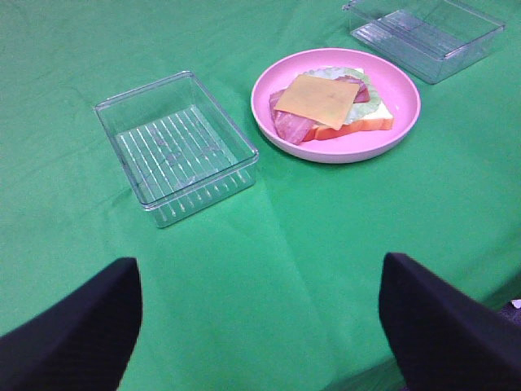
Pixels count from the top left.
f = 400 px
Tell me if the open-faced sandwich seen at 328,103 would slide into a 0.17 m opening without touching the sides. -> Yep.
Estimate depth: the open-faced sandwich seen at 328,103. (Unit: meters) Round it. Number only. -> 0.50
